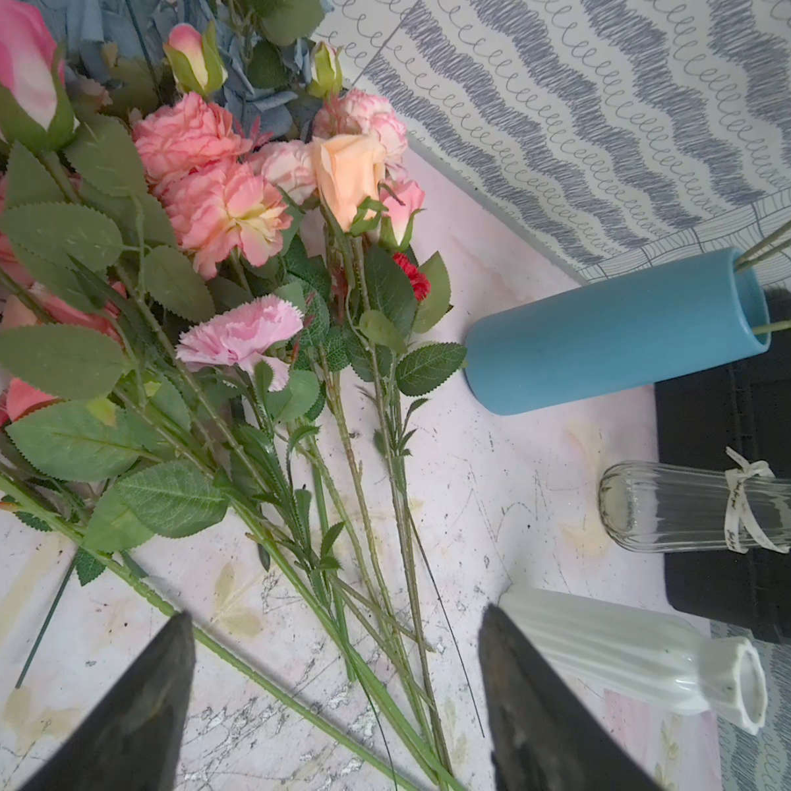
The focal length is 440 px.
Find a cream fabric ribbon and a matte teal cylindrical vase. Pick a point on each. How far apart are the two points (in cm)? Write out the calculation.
Cream fabric ribbon: pixel (739, 517), depth ≈ 43.9 cm
Matte teal cylindrical vase: pixel (660, 322), depth ≈ 31.2 cm
Gap in the image plane ≈ 23.8 cm
Depth gap = 43.9 - 31.2 = 12.7 cm
Total distance = √(gap in the image plane² + depth gap²) = √(23.8² + 12.7²) = 27.0 cm
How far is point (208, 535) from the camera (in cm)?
28.9
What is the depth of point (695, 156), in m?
0.45
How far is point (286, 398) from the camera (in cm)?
27.6
